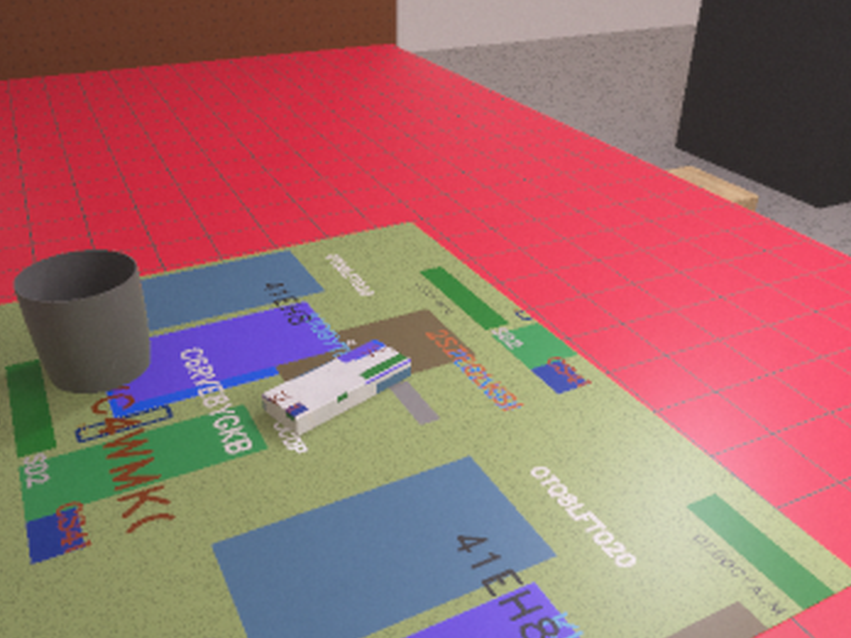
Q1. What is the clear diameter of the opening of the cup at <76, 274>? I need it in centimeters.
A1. ~7.6 cm

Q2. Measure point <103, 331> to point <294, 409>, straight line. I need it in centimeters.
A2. ~13.8 cm

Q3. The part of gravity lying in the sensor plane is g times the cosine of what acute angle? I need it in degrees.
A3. ~30 degrees

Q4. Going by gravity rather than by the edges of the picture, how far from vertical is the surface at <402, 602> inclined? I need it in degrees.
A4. ~90 degrees

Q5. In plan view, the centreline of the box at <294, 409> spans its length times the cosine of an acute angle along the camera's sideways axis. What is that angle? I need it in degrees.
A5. ~44 degrees

